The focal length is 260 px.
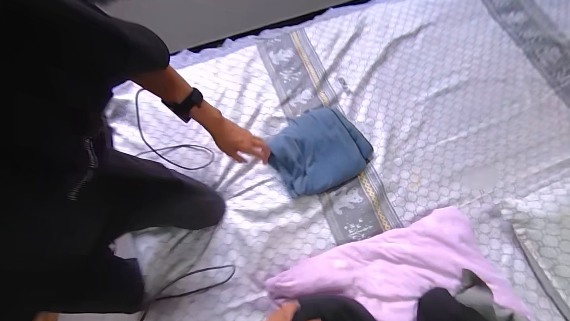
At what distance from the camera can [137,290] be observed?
669 millimetres

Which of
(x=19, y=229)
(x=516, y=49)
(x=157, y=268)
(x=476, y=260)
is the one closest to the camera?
(x=19, y=229)

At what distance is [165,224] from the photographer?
705 mm

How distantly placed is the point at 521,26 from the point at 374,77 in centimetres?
65.2

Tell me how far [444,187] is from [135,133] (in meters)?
1.051

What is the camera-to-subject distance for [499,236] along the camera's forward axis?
2.504 feet

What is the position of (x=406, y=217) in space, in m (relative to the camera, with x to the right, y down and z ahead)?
(0.369, 0.173, 0.783)

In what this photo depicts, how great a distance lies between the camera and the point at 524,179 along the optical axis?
826 millimetres

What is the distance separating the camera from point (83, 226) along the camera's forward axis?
2.041ft

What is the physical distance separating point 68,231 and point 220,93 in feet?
1.947

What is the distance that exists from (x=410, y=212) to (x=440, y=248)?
144 mm

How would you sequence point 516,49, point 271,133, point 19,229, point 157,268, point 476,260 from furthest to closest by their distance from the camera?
point 516,49 > point 271,133 > point 157,268 > point 476,260 > point 19,229

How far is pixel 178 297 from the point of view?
68.8 cm

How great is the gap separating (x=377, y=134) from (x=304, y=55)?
0.418 m

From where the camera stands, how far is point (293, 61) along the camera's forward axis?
992 mm

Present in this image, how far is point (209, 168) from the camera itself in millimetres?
840

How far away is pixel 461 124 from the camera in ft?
2.950

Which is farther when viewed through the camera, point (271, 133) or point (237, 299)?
point (271, 133)

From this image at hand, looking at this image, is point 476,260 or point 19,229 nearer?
point 19,229

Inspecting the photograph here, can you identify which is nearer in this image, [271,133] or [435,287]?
[435,287]

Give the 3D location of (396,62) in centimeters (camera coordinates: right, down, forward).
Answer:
(43.6, -38.4, 100.9)

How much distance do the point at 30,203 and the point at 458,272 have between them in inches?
39.33

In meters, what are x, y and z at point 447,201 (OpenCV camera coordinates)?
(0.509, 0.130, 0.807)
